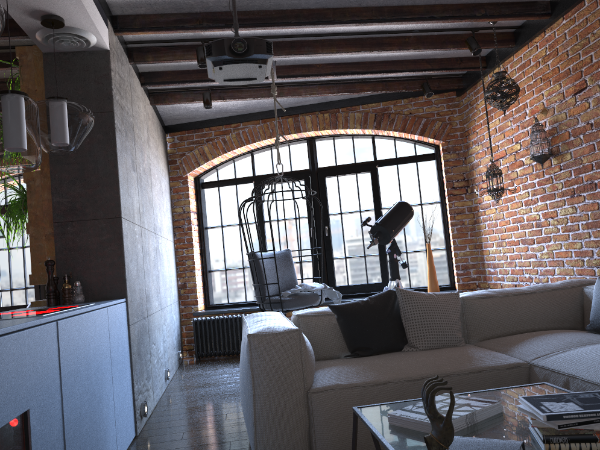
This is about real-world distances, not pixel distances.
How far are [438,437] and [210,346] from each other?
4831 mm

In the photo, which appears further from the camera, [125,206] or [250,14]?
[250,14]

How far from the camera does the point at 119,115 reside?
11.5ft

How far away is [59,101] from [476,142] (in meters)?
4.04

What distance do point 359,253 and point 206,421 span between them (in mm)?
40478

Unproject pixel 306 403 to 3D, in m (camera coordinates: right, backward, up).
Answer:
(0.03, -2.49, -0.83)

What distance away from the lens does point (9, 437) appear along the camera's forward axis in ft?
5.12

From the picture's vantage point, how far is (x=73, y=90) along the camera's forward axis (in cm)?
335

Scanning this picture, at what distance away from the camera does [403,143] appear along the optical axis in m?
43.4

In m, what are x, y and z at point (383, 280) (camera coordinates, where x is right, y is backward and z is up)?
(0.94, -6.03, -0.63)

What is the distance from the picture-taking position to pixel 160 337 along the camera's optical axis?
177 inches

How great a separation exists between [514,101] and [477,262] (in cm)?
196

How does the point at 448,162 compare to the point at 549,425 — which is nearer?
the point at 549,425

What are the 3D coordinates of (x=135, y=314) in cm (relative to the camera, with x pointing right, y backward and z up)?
(-108, -350, -59)

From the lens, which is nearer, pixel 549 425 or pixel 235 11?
pixel 549 425

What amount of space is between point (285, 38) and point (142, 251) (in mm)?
1988

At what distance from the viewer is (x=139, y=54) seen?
4.11 meters

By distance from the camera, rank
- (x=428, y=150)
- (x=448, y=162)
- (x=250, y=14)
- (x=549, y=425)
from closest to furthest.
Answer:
1. (x=549, y=425)
2. (x=250, y=14)
3. (x=448, y=162)
4. (x=428, y=150)

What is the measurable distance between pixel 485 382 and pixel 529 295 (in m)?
1.07

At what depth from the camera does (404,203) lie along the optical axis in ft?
16.8

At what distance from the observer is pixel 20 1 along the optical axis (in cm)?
273

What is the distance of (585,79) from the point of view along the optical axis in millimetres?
3748

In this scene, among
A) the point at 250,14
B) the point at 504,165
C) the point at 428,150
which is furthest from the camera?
the point at 428,150
